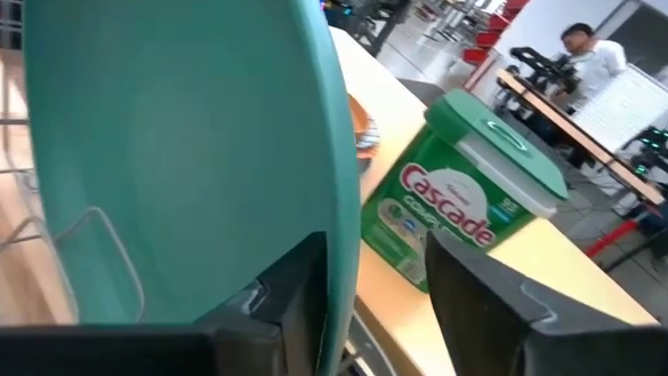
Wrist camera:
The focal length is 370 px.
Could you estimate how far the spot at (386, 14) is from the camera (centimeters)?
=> 335.2 cm
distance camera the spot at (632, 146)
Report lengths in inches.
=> 99.8 in
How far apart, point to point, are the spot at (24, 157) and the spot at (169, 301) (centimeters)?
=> 21.9 cm
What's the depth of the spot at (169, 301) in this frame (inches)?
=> 7.4 in
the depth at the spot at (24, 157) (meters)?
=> 0.300 m
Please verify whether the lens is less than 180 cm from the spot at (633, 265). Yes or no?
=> no
